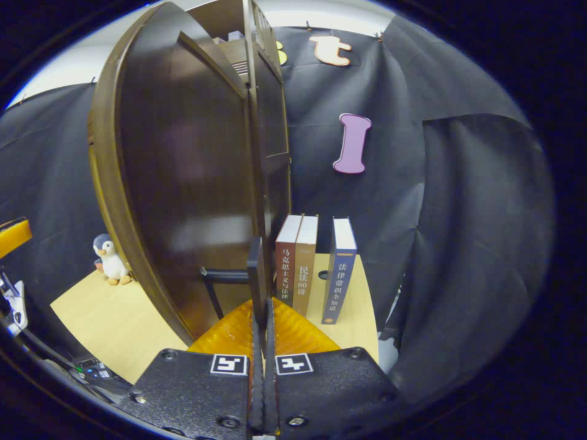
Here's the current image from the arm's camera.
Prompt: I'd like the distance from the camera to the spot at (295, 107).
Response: Depth: 71.2 cm.

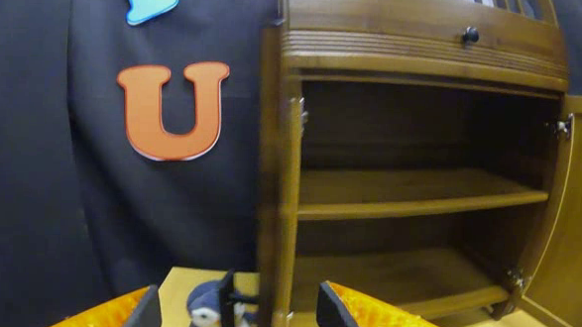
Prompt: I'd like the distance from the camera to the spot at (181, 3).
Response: Depth: 72.5 cm.

